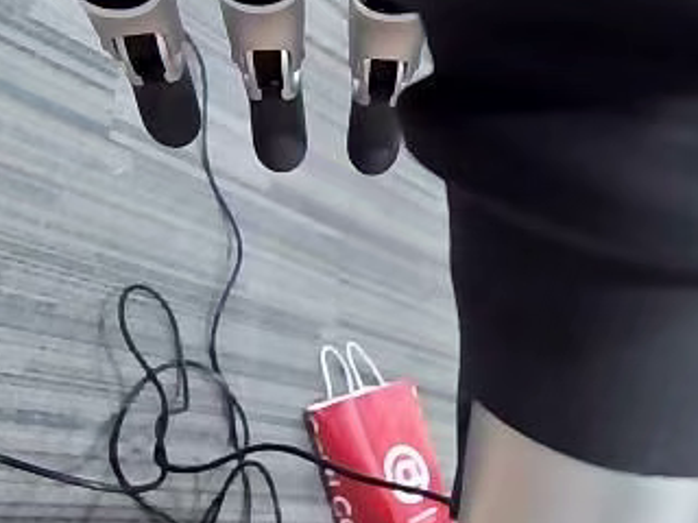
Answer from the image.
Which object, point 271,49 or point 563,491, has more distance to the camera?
point 271,49
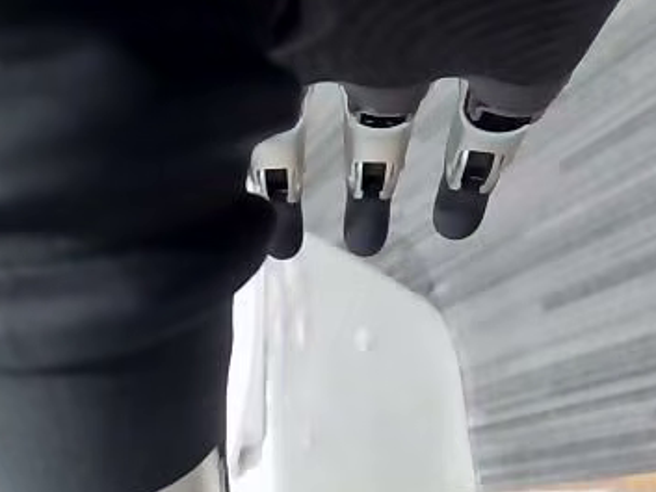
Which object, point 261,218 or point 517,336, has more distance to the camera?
point 517,336
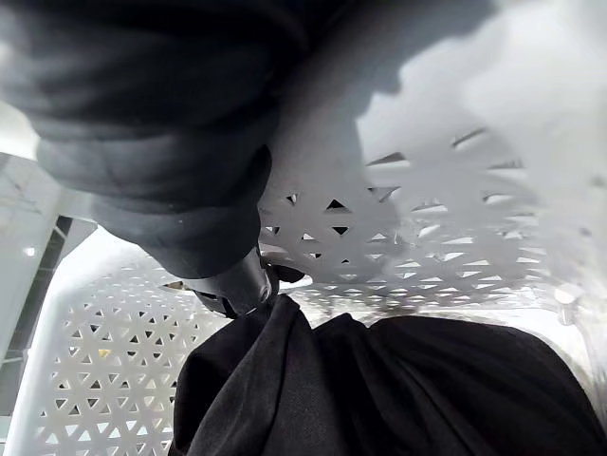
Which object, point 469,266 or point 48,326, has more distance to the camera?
point 48,326
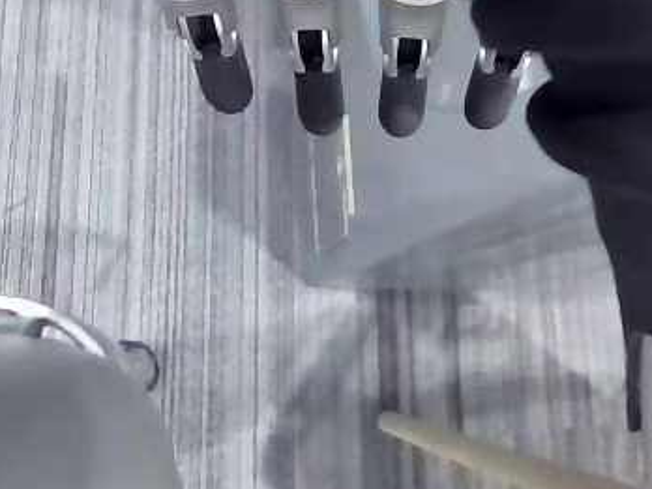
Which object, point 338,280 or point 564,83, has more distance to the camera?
point 338,280
